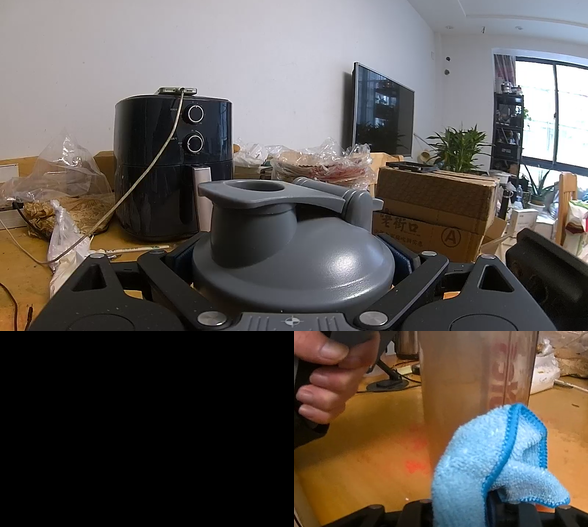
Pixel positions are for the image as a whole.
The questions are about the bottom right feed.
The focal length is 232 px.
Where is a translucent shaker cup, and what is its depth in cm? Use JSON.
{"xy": [476, 362], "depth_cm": 12.9}
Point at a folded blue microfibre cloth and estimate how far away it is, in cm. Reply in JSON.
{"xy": [495, 455], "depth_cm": 10.0}
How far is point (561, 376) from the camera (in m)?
0.605
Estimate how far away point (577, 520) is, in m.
0.079
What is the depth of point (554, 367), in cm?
56.3
